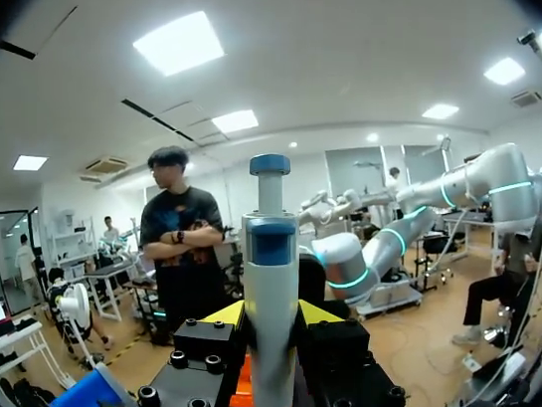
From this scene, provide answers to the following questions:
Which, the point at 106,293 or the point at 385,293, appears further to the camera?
the point at 106,293

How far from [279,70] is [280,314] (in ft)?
7.638

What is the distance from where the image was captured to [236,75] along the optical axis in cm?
186.9

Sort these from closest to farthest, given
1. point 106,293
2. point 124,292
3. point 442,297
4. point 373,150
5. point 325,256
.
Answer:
1. point 325,256
2. point 442,297
3. point 106,293
4. point 124,292
5. point 373,150

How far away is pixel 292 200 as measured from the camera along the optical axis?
16.965 ft

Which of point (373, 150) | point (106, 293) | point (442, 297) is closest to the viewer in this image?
point (442, 297)

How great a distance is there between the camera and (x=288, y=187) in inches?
204.74

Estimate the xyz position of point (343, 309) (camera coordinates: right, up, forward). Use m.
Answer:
(0.107, -0.153, 0.267)

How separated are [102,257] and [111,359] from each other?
3.003m

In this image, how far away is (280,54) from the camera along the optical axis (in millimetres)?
1622

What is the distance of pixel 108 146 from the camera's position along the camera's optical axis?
2516mm

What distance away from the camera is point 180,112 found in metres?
2.376

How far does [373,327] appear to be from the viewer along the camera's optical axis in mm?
1547

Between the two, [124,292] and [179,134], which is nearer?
[179,134]

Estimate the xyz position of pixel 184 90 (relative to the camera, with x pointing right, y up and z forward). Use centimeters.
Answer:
(-91.5, 124.2, 190.3)

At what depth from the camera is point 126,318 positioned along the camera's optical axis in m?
2.208

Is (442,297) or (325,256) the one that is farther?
(442,297)

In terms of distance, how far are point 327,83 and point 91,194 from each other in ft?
17.456

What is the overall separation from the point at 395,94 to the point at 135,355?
455.7 cm

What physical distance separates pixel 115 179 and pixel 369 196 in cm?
502.3

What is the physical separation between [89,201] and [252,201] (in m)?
4.151

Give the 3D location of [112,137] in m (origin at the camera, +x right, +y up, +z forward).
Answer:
(-2.254, 1.009, 2.308)

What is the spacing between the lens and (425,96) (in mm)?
2248
